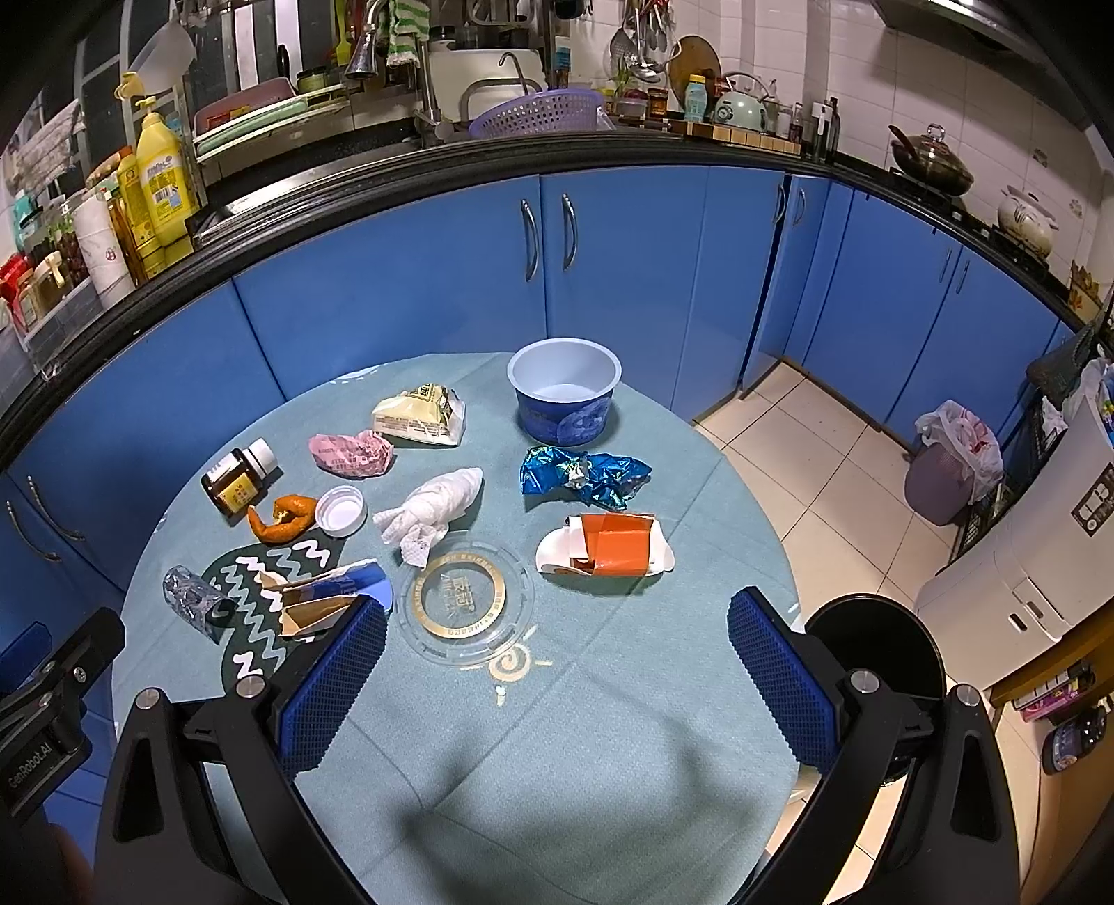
Operator: Is the yellow snack packet narrow enough to fit between the fingers when they open to 3 cm? Answer in JSON.
Robot: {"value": false}
Operator: Getting the blue foil wrapper @ [583, 474] to the black bin @ [879, 655] means moving it which way on screen, right or left? Answer in JSON.
Robot: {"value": "right"}
Operator: Taking the black bin @ [879, 655] as reference, does the pink wrapper @ [350, 454] lie to the right or left of it in the picture? Answer in JSON.
Robot: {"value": "left"}
Operator: Tell me the move, in the camera's own directions (left/right, up/down, forward/back), that brings the yellow snack packet @ [420, 416] to where the blue cup @ [565, 401] is. (Unit: centimetres) Positive means left and down and forward. Answer in JSON.
Robot: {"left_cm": -11.4, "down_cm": -0.5, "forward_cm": -3.2}
Operator: Given the pink wrapper @ [350, 454], is the orange-and-white box @ [608, 545] left or right of it in the image? Answer in JSON.
Robot: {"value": "right"}
Operator: Using the blue cup as the anchor, which vertical direction in the image is the black bin @ [879, 655]? Answer up or down. Answer in JSON.
Robot: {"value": "down"}
